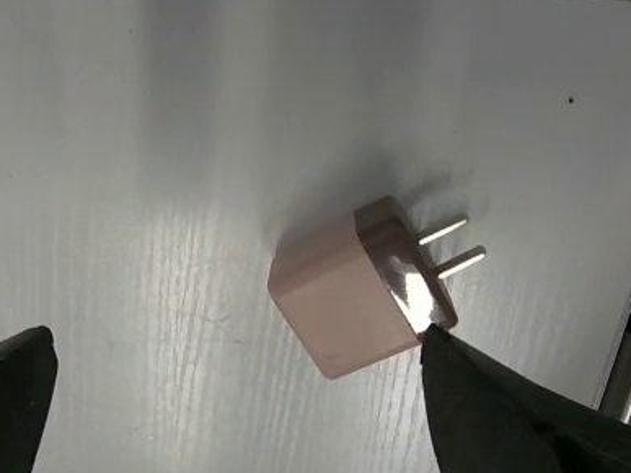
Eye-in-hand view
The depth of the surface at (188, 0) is 185 mm.
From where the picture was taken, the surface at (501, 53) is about 192 mm away.
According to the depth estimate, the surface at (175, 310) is 219 mm from the camera.
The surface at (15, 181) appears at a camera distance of 202 mm.
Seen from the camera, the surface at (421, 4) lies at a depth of 187 mm.
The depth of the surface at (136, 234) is 209 mm.
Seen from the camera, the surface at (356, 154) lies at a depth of 201 mm.
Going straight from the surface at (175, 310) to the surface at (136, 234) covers 30 mm.
